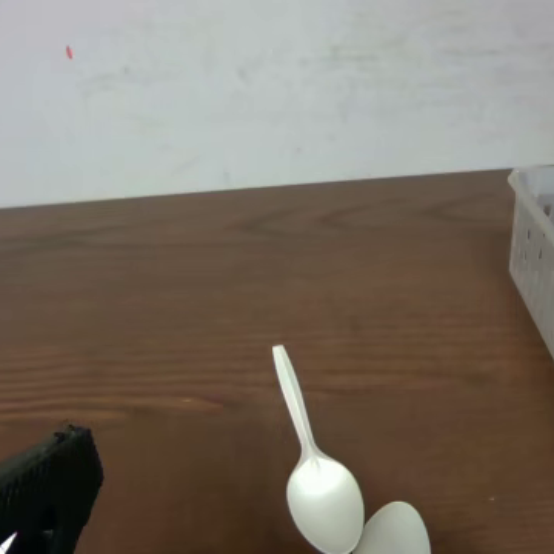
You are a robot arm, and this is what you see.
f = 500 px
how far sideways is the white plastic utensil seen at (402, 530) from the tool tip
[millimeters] 38 mm to the right
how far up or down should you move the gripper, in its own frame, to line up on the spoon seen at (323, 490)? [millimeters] 139 mm down
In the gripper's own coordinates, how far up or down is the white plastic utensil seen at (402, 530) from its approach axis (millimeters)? 147 mm down
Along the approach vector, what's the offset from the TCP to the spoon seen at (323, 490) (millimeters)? 111 mm
